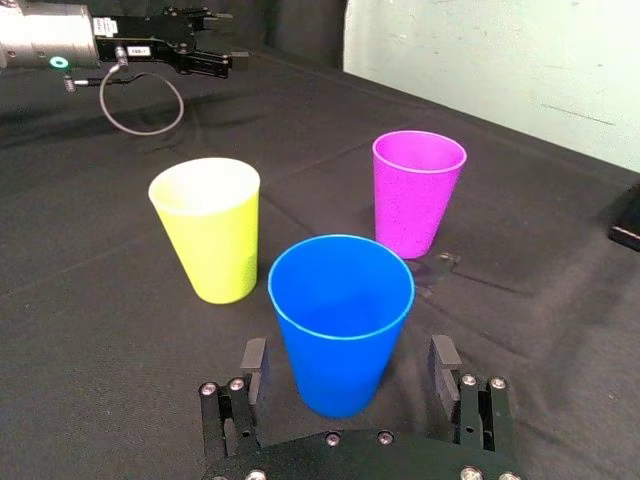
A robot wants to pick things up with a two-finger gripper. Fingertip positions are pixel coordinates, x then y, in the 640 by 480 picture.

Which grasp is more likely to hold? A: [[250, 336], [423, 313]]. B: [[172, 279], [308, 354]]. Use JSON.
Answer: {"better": "A", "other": "finger_hits_object"}

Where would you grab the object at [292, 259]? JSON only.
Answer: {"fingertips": [[251, 315], [427, 328]]}

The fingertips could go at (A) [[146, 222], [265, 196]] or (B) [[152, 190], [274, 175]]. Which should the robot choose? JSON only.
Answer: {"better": "A", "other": "misses"}

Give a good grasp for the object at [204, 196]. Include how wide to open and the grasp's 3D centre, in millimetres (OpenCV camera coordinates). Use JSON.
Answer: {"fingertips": [[142, 235], [279, 211]], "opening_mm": 85, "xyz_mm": [-70, -15, 248]}

